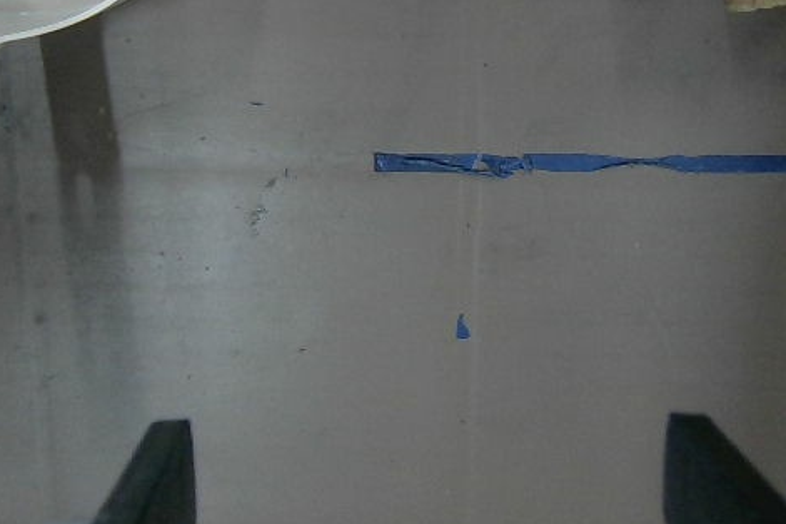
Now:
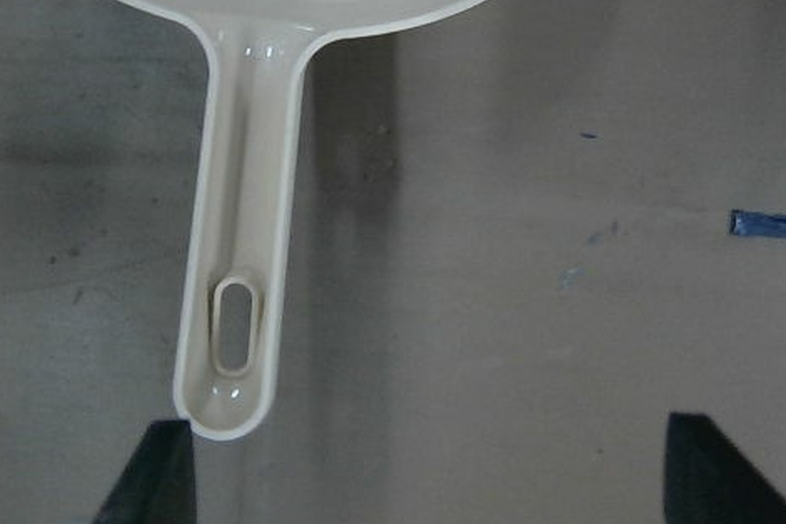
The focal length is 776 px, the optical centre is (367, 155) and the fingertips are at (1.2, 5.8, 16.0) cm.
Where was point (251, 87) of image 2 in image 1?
out of view
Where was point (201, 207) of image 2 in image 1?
out of view
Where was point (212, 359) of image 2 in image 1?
out of view
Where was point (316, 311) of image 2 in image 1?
[69, 254]
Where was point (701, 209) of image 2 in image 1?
[350, 154]
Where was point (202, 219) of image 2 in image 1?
out of view
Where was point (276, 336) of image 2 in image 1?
out of view
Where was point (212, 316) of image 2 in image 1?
out of view
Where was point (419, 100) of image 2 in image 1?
[126, 87]
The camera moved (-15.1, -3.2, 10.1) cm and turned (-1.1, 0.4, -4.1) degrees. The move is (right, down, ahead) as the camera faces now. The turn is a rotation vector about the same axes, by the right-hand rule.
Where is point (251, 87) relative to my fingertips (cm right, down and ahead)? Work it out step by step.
In image 1: out of view, so can't triangulate
Depth by eye ≈ 24.8 cm
Right of the camera = (x − centre x) × depth ÷ focal length = (251 − 367) × 24.8 ÷ 776 = -3.7 cm
Down from the camera = (y − centre y) × depth ÷ focal length = (87 − 155) × 24.8 ÷ 776 = -2.2 cm
Offset = (right, down, depth) − fingertips = (-3.7, -2.2, 24.8) − (1.2, 5.8, 16.0) = (-4.9, -8.0, 8.8) cm
Would closing now pinch that exact spot? no
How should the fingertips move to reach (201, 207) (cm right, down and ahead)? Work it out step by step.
In image 1: out of view, so can't triangulate
Depth by eye ≈ 24.2 cm
Right of the camera = (x − centre x) × depth ÷ focal length = (201 − 367) × 24.2 ÷ 776 = -5.2 cm
Down from the camera = (y − centre y) × depth ÷ focal length = (207 − 155) × 24.2 ÷ 776 = 1.6 cm
Offset = (right, down, depth) − fingertips = (-5.2, 1.6, 24.2) − (1.2, 5.8, 16.0) = (-6.4, -4.2, 8.2) cm
Would closing now pinch that exact spot? no
